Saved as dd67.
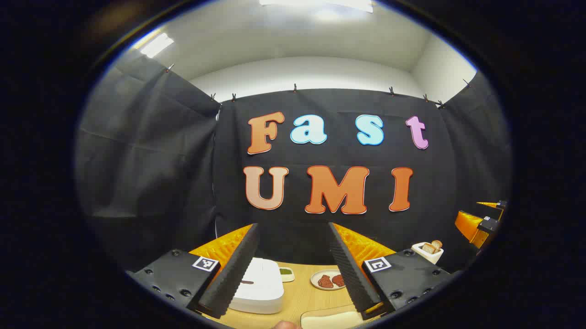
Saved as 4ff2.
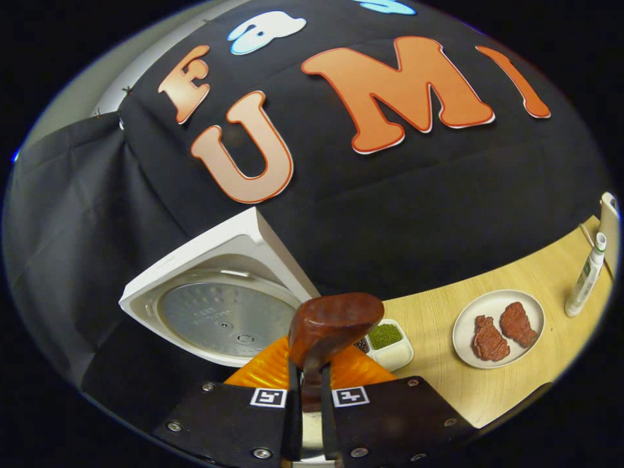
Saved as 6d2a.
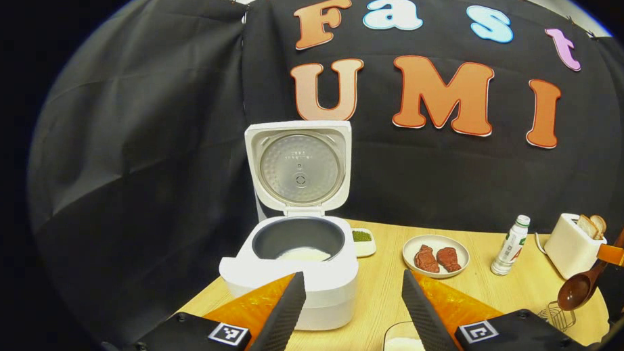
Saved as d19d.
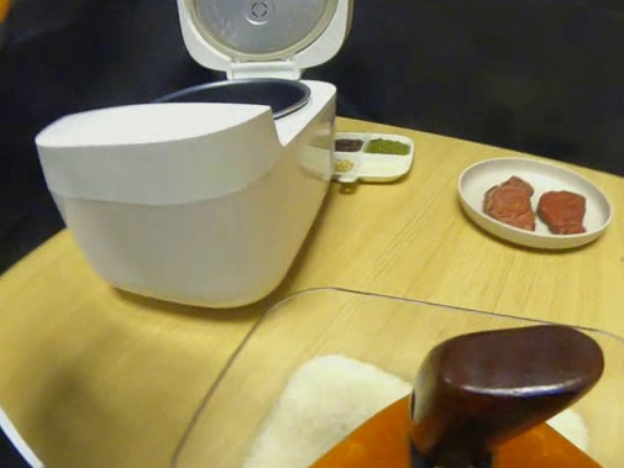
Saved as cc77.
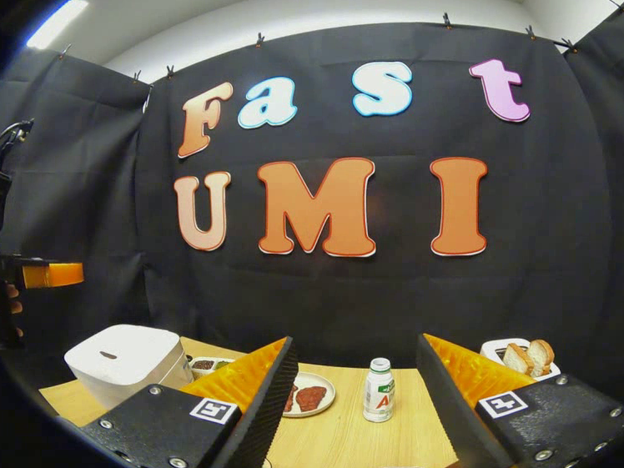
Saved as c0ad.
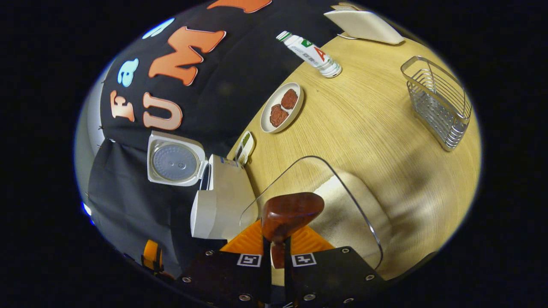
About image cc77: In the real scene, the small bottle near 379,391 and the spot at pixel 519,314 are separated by 0.518 m, point to point.
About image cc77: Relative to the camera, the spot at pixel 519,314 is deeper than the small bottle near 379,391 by 0.180 m.
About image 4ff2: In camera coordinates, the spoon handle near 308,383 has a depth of 0.081 m.
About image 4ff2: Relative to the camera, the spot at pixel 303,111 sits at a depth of 0.377 m.
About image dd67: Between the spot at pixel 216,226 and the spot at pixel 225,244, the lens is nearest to the spot at pixel 225,244.
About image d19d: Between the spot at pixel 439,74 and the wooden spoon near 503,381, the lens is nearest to the wooden spoon near 503,381.
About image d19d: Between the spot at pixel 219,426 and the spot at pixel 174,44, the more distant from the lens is the spot at pixel 174,44.
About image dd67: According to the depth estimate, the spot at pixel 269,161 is 0.959 m from the camera.
